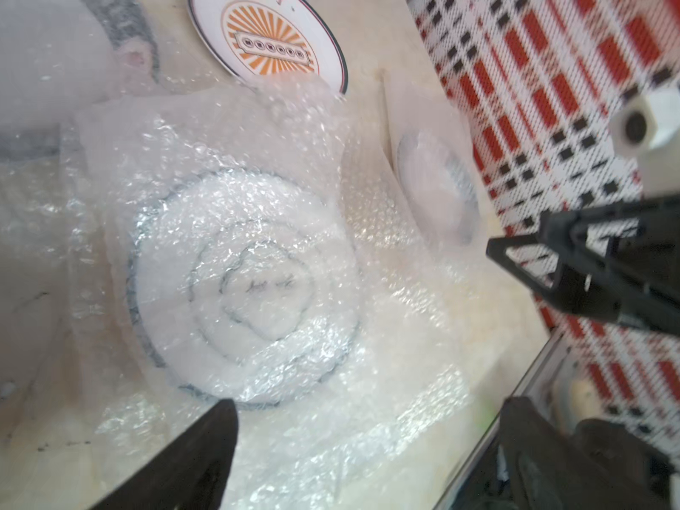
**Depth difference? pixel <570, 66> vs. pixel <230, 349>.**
20.1 centimeters

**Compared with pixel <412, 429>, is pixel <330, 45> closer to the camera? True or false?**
false

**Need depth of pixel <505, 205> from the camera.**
55.6 centimeters

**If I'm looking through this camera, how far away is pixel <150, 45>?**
26.6 centimeters

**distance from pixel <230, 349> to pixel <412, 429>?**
19.1 centimeters

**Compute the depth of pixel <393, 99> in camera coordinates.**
43.1 centimeters

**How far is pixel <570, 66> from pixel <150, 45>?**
57.5 centimeters

